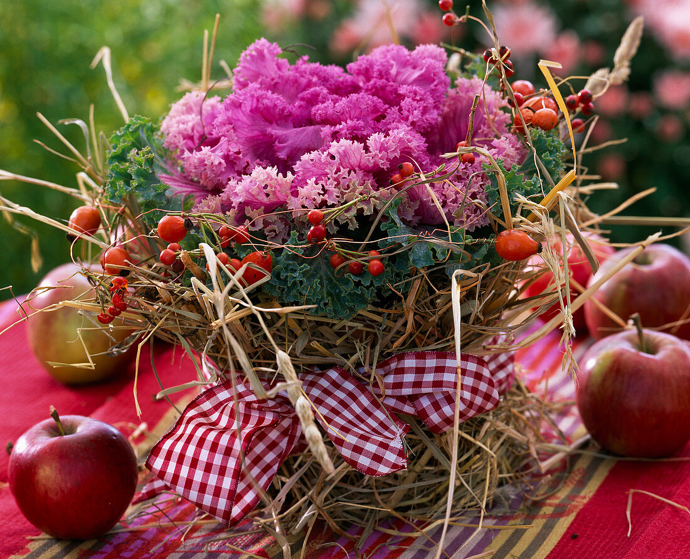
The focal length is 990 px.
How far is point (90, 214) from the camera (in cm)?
57.7
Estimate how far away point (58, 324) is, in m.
0.71
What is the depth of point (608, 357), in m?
0.61
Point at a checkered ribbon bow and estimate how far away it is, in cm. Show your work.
Position in the image: (343, 407)
Opposite edges: (152, 470), (511, 371)
Apparent size = √((511 - 152)² + (470 - 371)²) = 372 px
Physical size ≈ 19.9 cm
Distance from the camera = focal length · physical size / apparent size = 990 · 19.9 / 372 = 53.0 cm
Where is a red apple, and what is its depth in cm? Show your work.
Position in the image: (73, 477)
Opposite edges: (10, 460), (133, 491)
Apparent size = √((133 - 10)² + (491 - 460)²) = 127 px
Physical size ≈ 7.0 cm
Distance from the camera = focal length · physical size / apparent size = 990 · 7.0 / 127 = 54.6 cm
